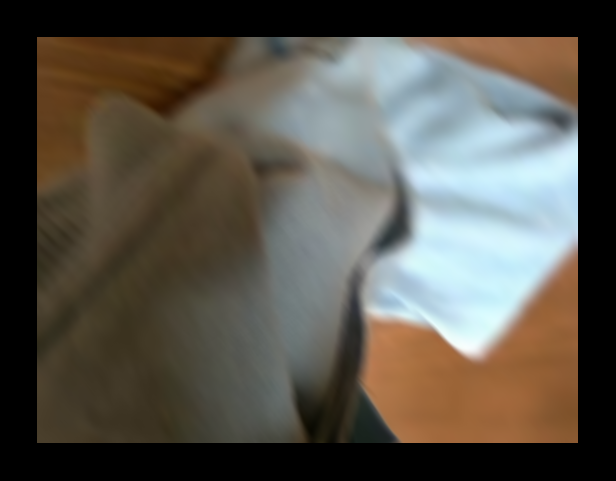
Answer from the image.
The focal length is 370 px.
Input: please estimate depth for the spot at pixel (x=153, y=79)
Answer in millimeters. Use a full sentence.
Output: The distance between the lens and the spot at pixel (x=153, y=79) is 186 mm.
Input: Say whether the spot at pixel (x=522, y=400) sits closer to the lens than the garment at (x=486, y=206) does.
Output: no
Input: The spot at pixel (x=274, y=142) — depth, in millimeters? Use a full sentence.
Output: The camera sees the spot at pixel (x=274, y=142) at a depth of 198 mm.
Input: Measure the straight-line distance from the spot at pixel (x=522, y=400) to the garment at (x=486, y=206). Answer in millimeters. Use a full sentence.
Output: Measured in 3D, the distance from the spot at pixel (x=522, y=400) to the garment at (x=486, y=206) is 248 mm.
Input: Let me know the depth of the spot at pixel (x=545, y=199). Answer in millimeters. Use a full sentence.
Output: Relative to the camera, the spot at pixel (x=545, y=199) sits at a depth of 232 mm.
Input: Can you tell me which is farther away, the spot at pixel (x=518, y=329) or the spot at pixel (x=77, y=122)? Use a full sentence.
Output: In terms of distance to the camera, between the spot at pixel (x=518, y=329) and the spot at pixel (x=77, y=122) the larger belongs to the spot at pixel (x=518, y=329).
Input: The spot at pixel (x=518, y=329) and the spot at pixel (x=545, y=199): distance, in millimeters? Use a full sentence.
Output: The estimated distance from the spot at pixel (x=545, y=199) to the spot at pixel (x=518, y=329) is 136 mm.
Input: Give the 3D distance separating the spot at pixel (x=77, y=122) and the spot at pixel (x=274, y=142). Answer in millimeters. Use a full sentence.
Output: Between the spot at pixel (x=77, y=122) and the spot at pixel (x=274, y=142), the distance is 103 mm.
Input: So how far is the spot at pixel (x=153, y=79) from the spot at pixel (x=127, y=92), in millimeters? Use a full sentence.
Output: The distance from the spot at pixel (x=153, y=79) to the spot at pixel (x=127, y=92) is 15 mm.
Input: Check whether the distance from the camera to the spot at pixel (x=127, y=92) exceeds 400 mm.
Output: no
